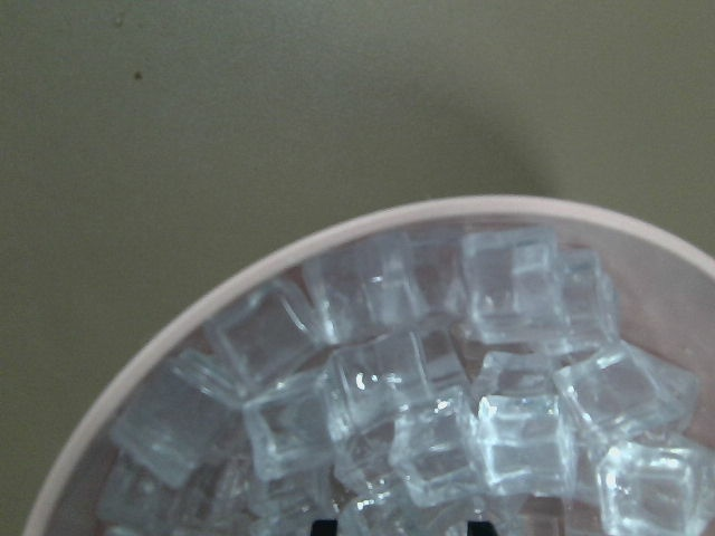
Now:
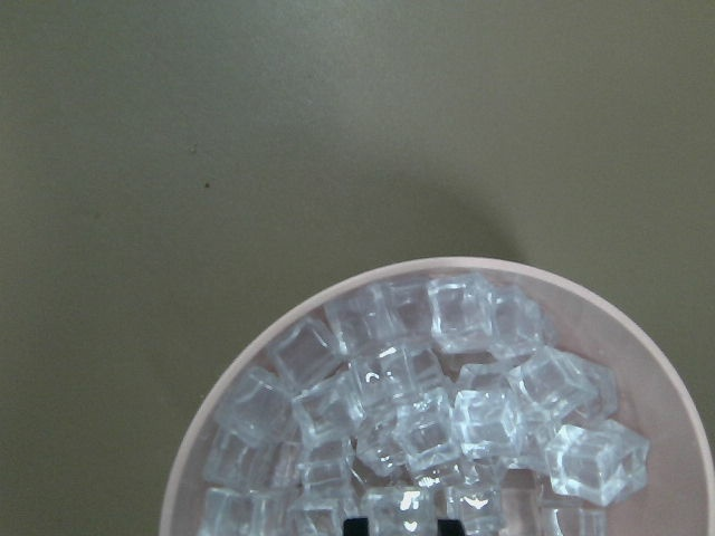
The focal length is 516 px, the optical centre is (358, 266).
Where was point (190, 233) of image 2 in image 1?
[111, 145]
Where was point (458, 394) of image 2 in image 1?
[483, 400]
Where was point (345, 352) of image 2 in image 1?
[331, 335]
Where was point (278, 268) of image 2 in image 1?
[237, 204]
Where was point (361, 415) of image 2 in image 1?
[345, 429]
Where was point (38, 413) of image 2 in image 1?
out of view
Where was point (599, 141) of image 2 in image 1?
[675, 68]
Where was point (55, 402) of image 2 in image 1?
out of view
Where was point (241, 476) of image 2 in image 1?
[160, 510]
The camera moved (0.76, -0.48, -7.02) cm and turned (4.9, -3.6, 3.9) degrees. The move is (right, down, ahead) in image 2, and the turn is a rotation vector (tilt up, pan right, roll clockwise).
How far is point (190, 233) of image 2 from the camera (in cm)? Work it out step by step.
Match in image 1: (111, 145)
Lens distortion: small
With the camera's turn undone = (111, 145) rotated by (-4.9, 3.6, -3.9) degrees = (147, 209)
Disparity in x = 147 - 190 = -43 px
Pixels from centre = 147 - 358 = -211 px
Depth = (focal length * move right - pixels from centre * move ahead) / disparity = (516 * 0.76 - (-211) * (-7.02)) / (-43) = (392.16 - 1481.22) / (-43) = -1089.06 / (-43) = 25.3 cm
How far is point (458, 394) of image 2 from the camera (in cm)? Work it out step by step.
Match in image 1: (483, 400)
Lens distortion: small
With the camera's turn undone = (483, 400) rotated by (-4.9, 3.6, -3.9) degrees = (533, 441)
Disparity in x = 533 - 458 = 75 px
Pixels from centre = 533 - 358 = 175 px
Depth = (focal length * move right - pixels from centre * move ahead) / disparity = (516 * 0.76 - 175 * (-7.02)) / 75 = (392.16 - (-1228.5)) / 75 = 1620.66 / 75 = 21.6 cm
